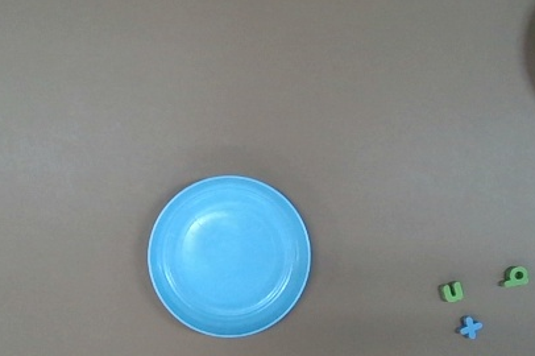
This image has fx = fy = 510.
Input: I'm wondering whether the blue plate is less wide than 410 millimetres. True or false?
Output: True
